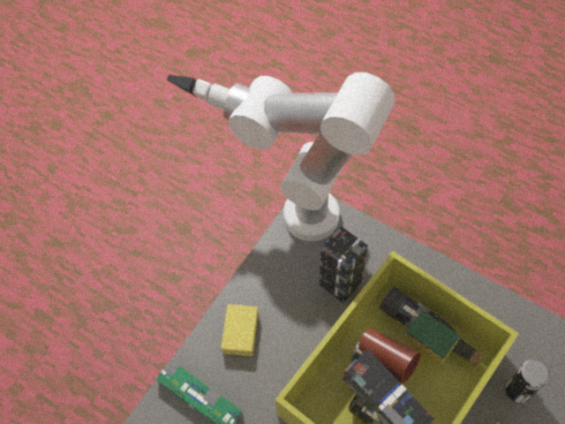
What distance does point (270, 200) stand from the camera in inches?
94.42

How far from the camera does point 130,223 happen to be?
236.9 cm

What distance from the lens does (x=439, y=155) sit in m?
2.472

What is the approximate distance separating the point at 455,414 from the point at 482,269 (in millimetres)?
906

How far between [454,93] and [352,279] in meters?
1.363

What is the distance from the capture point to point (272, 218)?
2363mm

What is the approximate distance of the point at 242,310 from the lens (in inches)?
59.33

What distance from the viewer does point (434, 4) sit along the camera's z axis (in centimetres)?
284.1

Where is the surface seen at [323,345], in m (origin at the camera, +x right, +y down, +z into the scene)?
(0.081, 0.265, 1.381)

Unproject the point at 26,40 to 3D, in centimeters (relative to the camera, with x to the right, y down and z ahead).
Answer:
(-103.2, -69.1, 280.3)

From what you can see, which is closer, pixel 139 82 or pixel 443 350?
pixel 443 350

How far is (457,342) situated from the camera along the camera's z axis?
1.450m

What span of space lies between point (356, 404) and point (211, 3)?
1998 millimetres

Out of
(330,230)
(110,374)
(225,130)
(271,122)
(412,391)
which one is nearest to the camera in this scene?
(271,122)

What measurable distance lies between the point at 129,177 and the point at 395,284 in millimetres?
1233

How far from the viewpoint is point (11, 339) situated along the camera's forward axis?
217.3cm

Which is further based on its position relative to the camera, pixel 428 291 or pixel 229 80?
pixel 229 80

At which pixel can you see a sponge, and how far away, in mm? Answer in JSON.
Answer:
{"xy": [239, 330], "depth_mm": 1484}
